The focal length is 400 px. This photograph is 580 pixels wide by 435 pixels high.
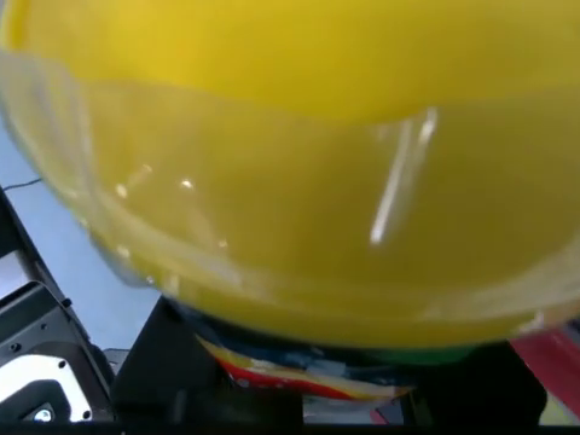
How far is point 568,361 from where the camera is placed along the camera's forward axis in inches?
8.78

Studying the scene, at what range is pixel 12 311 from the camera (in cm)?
41.2

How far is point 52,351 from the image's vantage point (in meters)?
0.399

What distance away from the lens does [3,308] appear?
41.0cm

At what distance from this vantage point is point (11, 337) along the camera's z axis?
1.341ft

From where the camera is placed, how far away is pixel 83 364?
0.396 m

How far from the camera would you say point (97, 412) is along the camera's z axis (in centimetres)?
37.2

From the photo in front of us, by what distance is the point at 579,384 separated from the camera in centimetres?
22.3

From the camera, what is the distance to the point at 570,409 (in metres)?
0.232
